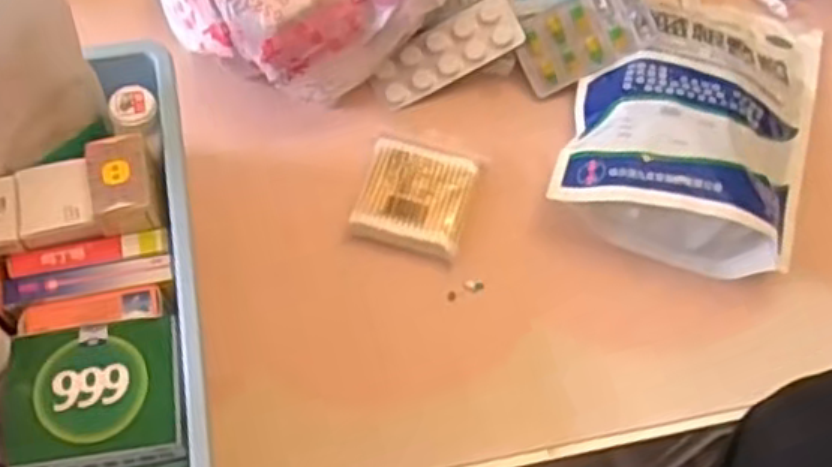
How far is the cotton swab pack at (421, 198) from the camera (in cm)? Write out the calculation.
Edges: (361, 184), (467, 212)
Actual size ≈ 7.8 cm
Apparent size = √((467 − 361)² + (212 − 184)²) = 110 px
Focal length ≈ 890 px
Distance = focal length × actual size / apparent size = 890 × 7.8 / 110 = 63.1 cm
